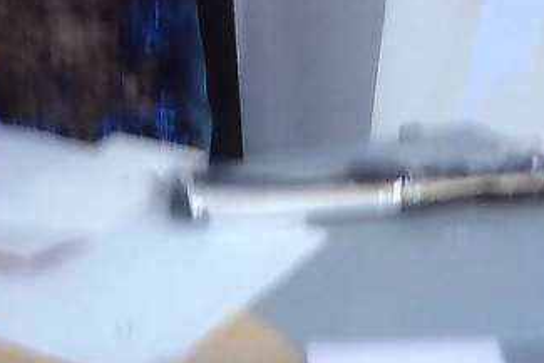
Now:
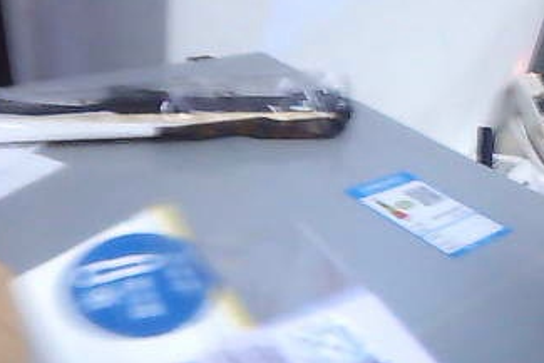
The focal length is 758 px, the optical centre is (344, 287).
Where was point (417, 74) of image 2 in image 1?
out of view
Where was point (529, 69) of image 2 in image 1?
out of view
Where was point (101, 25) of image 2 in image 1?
[308, 99]
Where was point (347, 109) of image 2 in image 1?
out of view
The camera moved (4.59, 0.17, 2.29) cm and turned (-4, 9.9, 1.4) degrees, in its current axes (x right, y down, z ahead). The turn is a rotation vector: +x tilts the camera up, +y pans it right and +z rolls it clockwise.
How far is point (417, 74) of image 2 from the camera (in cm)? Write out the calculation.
Same point in image 1: out of view, so can't triangulate
Depth ≈ 82.4 cm
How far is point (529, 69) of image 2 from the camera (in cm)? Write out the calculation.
Same point in image 1: out of view, so can't triangulate
Depth ≈ 102.0 cm
